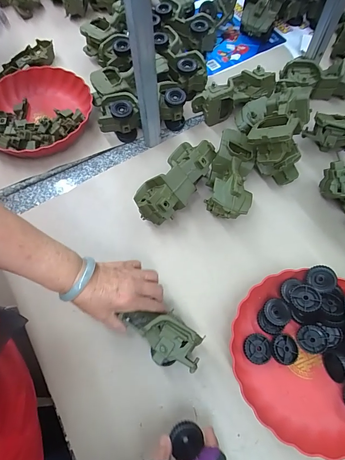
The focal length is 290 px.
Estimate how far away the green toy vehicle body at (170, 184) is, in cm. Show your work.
Opposite edges: (211, 143), (142, 218)
True size ≈ 19.3 cm
Size in the image = sqrt((211 - 142)^2 + (218 - 143)^2) = 102 px
Depth = focal length * true size / size in the image = 290 * 19.3 / 102 = 54.9 cm
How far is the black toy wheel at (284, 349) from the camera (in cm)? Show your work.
Opposite edges: (284, 333), (284, 365)
True size ≈ 4.9 cm
Size in the image = 365 - 333 = 32 px
Depth = focal length * true size / size in the image = 290 * 4.9 / 32 = 44.4 cm
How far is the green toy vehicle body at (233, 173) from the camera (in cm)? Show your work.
Opposite edges: (236, 130), (225, 218)
True size ≈ 17.0 cm
Size in the image = sqrt((236 - 225)^2 + (218 - 130)^2) = 89 px
Depth = focal length * true size / size in the image = 290 * 17.0 / 89 = 55.4 cm
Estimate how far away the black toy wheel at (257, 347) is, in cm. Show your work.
Opposite edges: (257, 333), (257, 364)
True size ≈ 4.9 cm
Size in the image = 364 - 333 = 31 px
Depth = focal length * true size / size in the image = 290 * 4.9 / 31 = 45.8 cm
